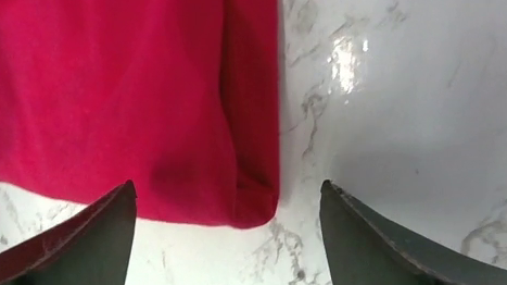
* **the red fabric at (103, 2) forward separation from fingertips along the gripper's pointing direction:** 56 mm
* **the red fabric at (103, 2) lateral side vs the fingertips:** left
